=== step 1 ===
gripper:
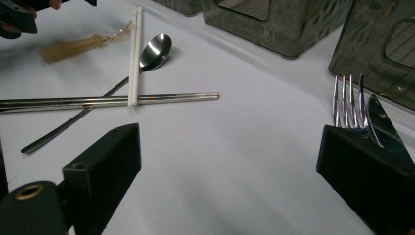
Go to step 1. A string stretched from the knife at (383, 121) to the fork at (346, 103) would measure 2.8cm.
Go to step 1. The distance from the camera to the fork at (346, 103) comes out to 17.2cm.
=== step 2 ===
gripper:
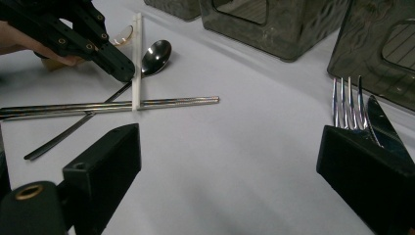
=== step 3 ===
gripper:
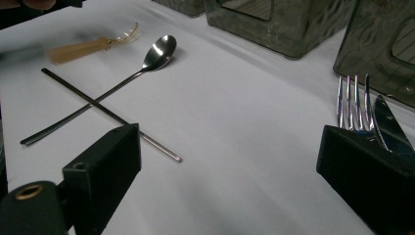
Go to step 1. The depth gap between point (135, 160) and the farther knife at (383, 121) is 6.9cm.
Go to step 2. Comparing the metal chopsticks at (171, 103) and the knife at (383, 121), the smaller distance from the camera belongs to the knife.
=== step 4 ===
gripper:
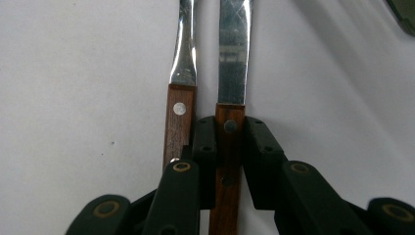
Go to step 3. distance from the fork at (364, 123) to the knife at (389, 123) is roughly 1.4cm
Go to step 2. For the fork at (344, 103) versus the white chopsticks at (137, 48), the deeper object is the white chopsticks.
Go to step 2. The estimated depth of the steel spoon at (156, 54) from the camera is 24.5cm.
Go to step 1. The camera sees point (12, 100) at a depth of 23.3cm.
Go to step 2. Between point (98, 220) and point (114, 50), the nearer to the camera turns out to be point (98, 220).
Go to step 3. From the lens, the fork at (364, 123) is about 15.1cm away.
